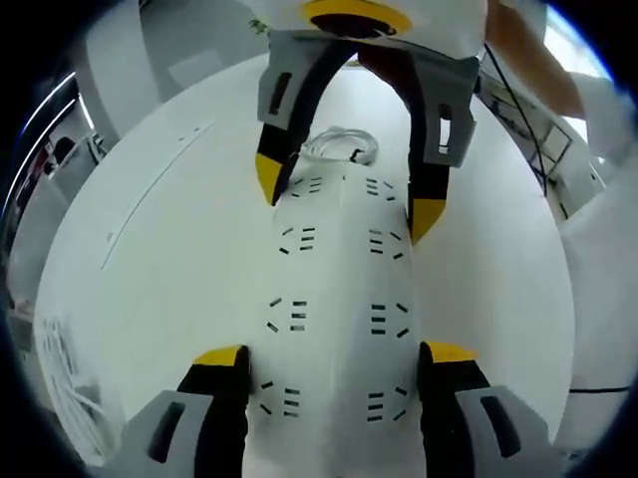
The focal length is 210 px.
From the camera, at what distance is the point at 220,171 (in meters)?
0.204

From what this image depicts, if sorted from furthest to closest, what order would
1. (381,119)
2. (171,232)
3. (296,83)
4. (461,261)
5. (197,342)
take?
1. (381,119)
2. (171,232)
3. (461,261)
4. (197,342)
5. (296,83)

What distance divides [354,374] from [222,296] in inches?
4.08

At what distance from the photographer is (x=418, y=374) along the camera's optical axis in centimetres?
8.8

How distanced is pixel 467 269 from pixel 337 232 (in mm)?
109

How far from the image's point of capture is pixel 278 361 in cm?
8.9

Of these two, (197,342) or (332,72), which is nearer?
(332,72)

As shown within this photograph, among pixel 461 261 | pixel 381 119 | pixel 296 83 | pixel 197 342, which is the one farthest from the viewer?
pixel 381 119

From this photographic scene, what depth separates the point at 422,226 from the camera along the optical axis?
0.405 ft

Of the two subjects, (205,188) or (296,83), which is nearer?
(296,83)

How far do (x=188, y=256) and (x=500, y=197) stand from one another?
0.327 metres

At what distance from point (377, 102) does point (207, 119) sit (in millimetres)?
312

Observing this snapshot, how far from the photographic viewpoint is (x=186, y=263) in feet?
0.485

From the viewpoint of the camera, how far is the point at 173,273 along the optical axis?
0.144 m

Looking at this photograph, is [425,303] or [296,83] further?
[425,303]

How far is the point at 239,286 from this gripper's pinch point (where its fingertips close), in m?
0.066

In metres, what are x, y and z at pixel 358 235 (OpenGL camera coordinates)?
(0.017, 0.007, -0.116)

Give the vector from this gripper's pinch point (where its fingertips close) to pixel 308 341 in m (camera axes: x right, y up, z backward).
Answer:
(-0.006, 0.007, 0.033)

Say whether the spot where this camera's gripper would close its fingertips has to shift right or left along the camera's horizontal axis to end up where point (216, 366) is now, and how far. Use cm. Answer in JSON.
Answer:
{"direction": "left", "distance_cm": 4.5}

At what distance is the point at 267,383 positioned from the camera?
8.4cm

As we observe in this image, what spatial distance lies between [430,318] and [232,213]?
177 millimetres

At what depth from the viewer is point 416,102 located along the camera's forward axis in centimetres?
7.9

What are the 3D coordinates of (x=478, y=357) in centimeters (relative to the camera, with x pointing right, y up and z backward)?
(10.6, -7.6, -10.5)

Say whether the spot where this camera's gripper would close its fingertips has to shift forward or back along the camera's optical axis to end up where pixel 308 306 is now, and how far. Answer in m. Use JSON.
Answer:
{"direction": "back", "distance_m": 0.025}

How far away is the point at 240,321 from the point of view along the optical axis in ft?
0.413

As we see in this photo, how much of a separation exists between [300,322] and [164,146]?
0.400 metres

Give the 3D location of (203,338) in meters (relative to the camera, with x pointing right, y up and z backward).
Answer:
(-0.086, -0.062, -0.119)
